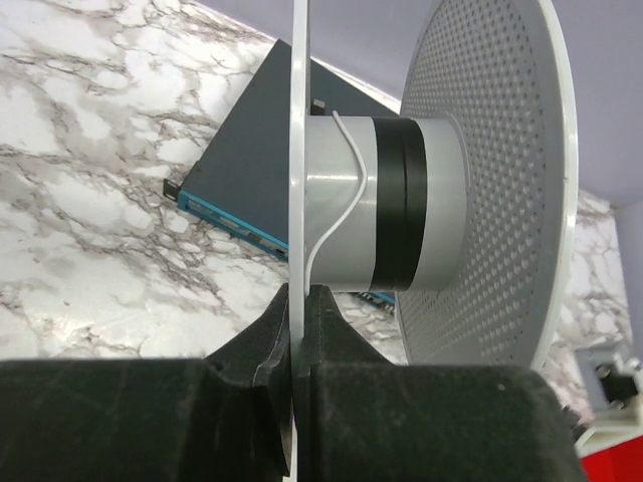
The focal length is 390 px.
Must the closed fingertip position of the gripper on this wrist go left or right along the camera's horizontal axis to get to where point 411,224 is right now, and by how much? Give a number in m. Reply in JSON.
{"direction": "right", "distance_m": 0.039}

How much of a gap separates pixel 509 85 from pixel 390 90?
60.7 centimetres

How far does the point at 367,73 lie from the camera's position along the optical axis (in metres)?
0.663

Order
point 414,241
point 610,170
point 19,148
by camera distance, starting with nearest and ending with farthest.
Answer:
point 414,241 < point 19,148 < point 610,170

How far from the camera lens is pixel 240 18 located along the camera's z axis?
0.605 metres

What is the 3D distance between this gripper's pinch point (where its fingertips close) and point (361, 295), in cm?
37.8

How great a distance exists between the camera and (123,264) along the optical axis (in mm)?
426

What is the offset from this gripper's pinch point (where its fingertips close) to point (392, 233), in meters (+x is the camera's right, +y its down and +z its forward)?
(0.032, -0.023, 0.002)

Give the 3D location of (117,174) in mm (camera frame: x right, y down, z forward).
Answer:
(-241, -84, 455)

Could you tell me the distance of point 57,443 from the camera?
0.030 metres

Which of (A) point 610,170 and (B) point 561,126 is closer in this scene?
(B) point 561,126

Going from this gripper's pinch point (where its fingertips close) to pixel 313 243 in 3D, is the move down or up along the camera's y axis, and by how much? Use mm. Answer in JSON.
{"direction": "up", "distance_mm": 20}

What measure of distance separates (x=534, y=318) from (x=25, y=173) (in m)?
0.499

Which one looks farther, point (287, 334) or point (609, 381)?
point (609, 381)

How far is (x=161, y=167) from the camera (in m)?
0.479

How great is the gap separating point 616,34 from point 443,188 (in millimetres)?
590

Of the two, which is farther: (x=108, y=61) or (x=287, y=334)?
(x=108, y=61)

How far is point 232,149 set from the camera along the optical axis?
0.476 metres

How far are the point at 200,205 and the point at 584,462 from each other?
2.138ft

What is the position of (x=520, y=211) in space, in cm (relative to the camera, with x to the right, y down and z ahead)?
(5.7, -1.0, 11.3)

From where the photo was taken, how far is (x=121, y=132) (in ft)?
1.554

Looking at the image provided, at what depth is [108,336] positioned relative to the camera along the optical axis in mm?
398

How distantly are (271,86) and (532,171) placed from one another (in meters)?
0.484

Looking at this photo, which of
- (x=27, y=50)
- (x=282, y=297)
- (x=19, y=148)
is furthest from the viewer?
(x=27, y=50)

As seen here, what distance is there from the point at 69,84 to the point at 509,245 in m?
0.539

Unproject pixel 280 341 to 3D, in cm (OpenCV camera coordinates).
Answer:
(-1.0, 2.2, 9.0)

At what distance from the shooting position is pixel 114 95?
0.486m
